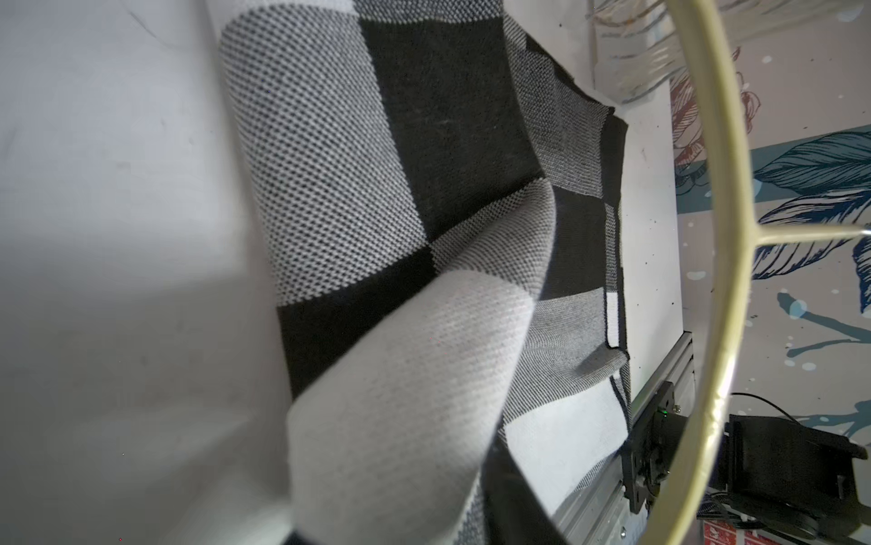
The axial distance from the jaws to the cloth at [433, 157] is 6 cm.
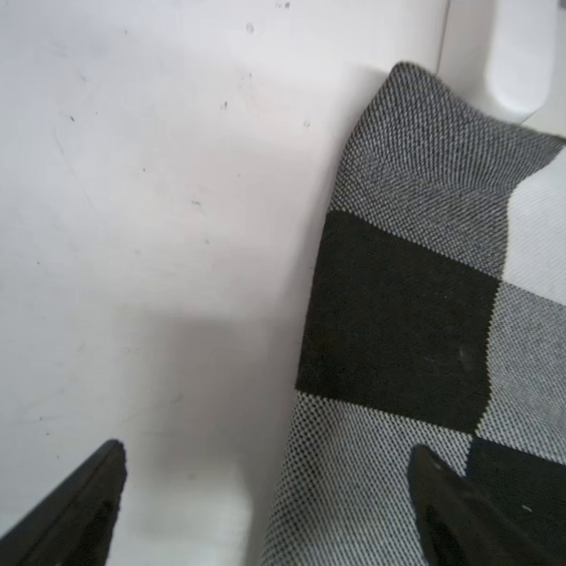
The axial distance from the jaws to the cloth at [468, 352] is 5 cm.
